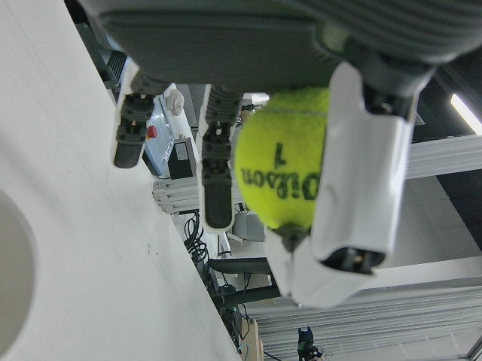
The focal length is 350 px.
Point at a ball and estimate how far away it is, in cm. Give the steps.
Location: (286, 157)
Edge pixels: (269, 230), (286, 92)
Span in the image = sqrt((286 - 269)^2 + (230 - 92)^2) = 139 px
Physical span: about 4.7 cm
Depth = focal length * physical span / span in the image = 350 * 4.7 / 139 = 11.8 cm
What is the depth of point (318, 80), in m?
0.11
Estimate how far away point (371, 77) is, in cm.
7.4
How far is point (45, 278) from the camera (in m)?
0.34
